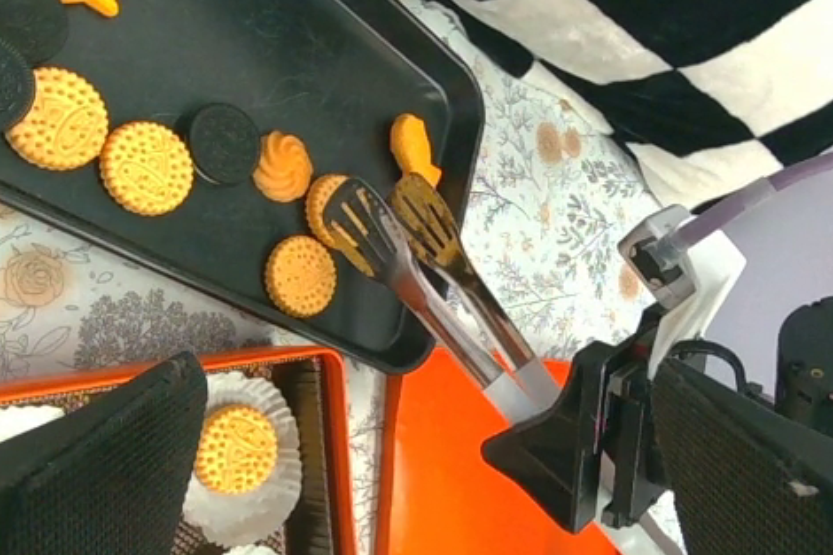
<question>Which way across the photo must the round cookie at (59, 137) be dragged so that it reaches the small orange cookie at (284, 172)? Pick right or left.
A. left
B. right</question>
<answer>B</answer>
<question>For the black tray at (257, 23) to end up horizontally centred in the image, which way sideways does it need to move?
A. left
B. right</question>
<answer>B</answer>
<question>Direction in the image for moving the black tray at (257, 23) to the small orange cookie at (284, 172)? Pick up or down.
A. down
B. up</question>
<answer>A</answer>
